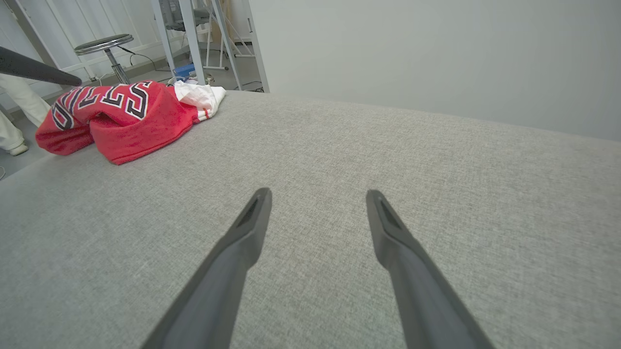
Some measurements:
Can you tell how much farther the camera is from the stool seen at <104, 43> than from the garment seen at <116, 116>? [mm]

About 953mm.

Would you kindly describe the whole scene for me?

Two dark gripper fingers reach up from the bottom edge over a wide, mostly empty grey surface. A bunched red cloth with dark and white lettering lies at the upper left, with a white piece of fabric at its right end. Behind it are a round stool and some metal frames, while a plain pale panel fills the upper right.

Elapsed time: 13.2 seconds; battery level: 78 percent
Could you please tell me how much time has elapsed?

The elapsed time is 13.2 seconds.

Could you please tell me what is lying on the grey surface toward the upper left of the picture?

A crumpled red cloth with lettering

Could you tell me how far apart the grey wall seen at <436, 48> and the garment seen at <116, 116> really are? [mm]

Somewhere around 528mm.

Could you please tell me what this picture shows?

A gripper's two dark fingers point out over a plain grey surface, with some crumpled fabric at the far left and a room behind it.

